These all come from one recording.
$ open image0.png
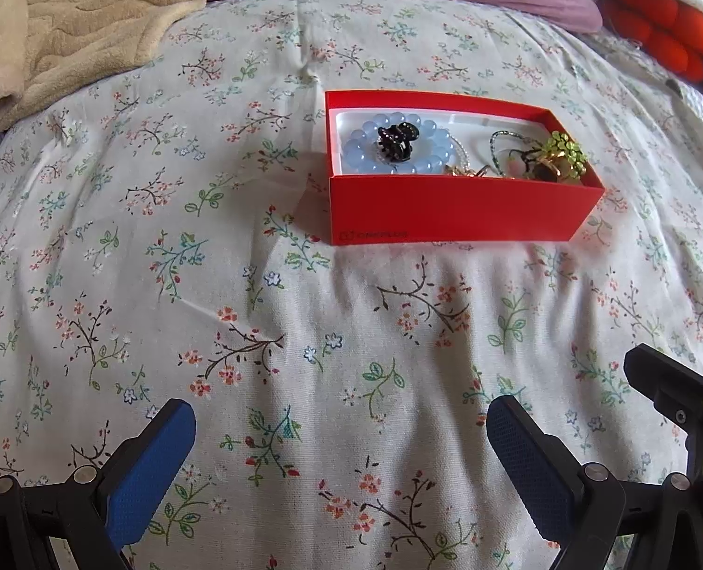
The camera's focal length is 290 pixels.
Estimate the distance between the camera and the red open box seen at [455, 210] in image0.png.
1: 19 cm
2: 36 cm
1
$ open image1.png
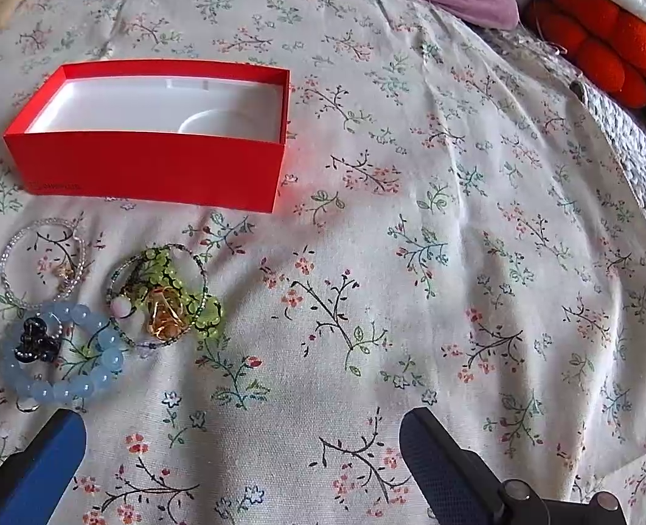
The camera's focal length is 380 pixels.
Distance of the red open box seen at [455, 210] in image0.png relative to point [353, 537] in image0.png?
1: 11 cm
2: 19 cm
2
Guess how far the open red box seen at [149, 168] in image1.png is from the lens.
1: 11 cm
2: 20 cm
2
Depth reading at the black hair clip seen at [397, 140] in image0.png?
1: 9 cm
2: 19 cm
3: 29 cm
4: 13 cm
2
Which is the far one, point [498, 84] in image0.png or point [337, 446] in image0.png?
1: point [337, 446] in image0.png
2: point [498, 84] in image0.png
2
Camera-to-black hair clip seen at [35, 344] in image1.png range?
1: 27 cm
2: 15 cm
2
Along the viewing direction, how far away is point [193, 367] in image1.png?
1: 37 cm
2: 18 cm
2
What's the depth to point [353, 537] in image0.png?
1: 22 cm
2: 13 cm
2
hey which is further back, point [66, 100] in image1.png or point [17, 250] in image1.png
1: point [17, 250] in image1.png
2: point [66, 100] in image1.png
2
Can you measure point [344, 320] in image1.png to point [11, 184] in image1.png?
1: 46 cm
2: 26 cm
2
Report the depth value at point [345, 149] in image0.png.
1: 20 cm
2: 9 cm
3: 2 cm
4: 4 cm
1
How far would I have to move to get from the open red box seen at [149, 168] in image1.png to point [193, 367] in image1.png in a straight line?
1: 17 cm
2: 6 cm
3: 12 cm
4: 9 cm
3
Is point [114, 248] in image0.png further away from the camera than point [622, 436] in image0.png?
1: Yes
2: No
1
